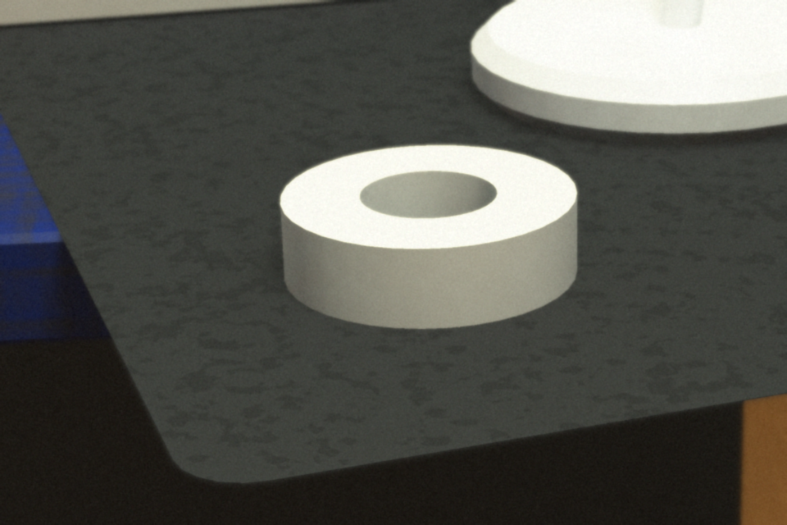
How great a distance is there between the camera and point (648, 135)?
0.62 metres

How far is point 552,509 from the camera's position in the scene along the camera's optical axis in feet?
5.05

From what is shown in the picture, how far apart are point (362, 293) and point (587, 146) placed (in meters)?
0.13

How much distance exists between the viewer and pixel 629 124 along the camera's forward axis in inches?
24.42

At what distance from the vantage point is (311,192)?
545 mm

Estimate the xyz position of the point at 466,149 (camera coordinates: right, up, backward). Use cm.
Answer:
(1.8, 2.7, -56.9)

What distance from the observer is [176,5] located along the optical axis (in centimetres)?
75.9

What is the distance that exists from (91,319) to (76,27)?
0.19 m

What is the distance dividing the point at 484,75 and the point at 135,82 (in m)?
0.11

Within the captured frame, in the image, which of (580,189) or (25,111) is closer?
(580,189)

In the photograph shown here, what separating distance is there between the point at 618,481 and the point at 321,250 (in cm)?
103.5

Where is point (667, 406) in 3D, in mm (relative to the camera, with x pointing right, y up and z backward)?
(56, -29, -476)

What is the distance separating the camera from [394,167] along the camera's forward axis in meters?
0.56

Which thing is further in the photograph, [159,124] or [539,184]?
[159,124]

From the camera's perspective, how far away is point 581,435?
1.52 metres

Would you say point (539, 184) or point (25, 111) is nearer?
point (539, 184)

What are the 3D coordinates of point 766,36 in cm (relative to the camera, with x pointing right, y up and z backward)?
(10.4, 6.3, -65.3)

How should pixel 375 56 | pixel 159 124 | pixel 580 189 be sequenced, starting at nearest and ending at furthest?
pixel 580 189
pixel 159 124
pixel 375 56

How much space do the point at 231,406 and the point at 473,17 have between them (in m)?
0.29

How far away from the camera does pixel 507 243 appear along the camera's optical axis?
514mm

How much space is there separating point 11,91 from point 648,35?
187mm

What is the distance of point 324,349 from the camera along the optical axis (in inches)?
20.03

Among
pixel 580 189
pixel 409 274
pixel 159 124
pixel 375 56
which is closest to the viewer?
pixel 409 274
